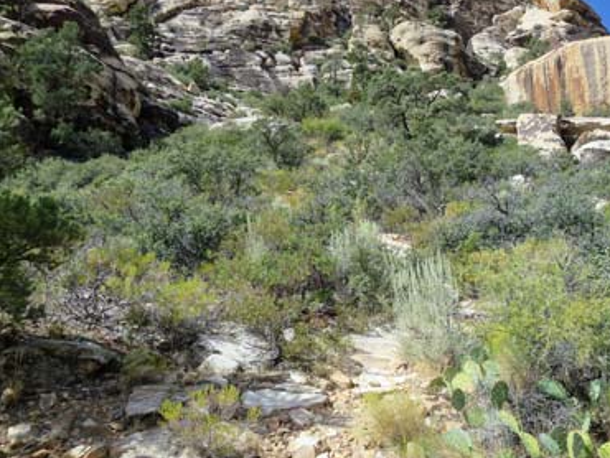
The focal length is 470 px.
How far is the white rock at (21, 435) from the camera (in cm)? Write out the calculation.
Endpoints: (5, 435), (33, 435)
Physical size ≈ 16.7 cm
Size in pixels = 33 − 5 = 28 px
Depth = focal length × physical size ÷ size in pixels = 470 × 16.7 ÷ 28 = 280.3 cm
